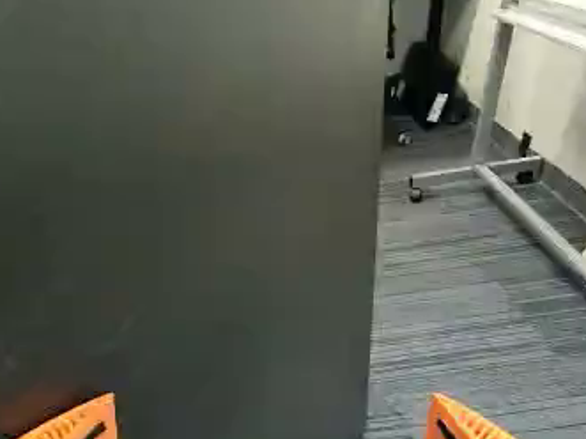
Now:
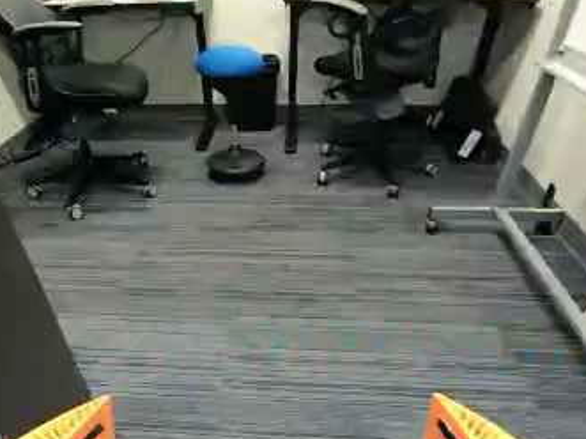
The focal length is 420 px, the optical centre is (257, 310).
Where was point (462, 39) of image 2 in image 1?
[413, 6]
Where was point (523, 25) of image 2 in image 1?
out of view
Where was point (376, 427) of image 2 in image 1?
[397, 402]
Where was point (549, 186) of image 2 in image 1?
[524, 136]
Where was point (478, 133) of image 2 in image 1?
[444, 96]
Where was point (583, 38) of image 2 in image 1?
out of view
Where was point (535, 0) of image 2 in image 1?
out of view
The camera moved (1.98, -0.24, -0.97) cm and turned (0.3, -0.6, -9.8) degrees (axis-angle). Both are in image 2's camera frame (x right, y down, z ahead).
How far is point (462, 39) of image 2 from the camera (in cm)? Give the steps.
Match in image 1: (413, 6)
Lens distortion: small
With the camera's turn undone = (413, 6) rotated by (-0.3, 0.6, 9.8) degrees = (467, 39)
Disparity in x = 467 − 462 = 5 px, too small to triangulate
Depth ≈ 250.8 cm
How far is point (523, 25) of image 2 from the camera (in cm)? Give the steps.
Match in image 1: out of view, so can't triangulate
Depth ≈ 215.8 cm
